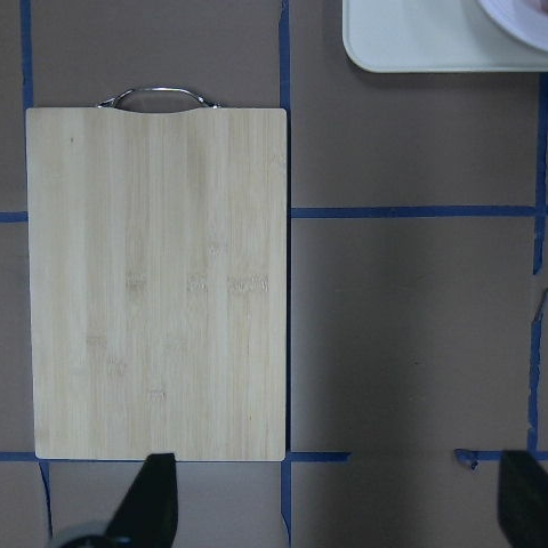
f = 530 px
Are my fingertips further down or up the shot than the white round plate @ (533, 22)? Down.
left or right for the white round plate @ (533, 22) Right.
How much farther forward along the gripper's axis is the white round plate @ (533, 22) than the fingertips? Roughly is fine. 32 centimetres.
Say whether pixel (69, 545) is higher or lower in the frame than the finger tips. Lower.
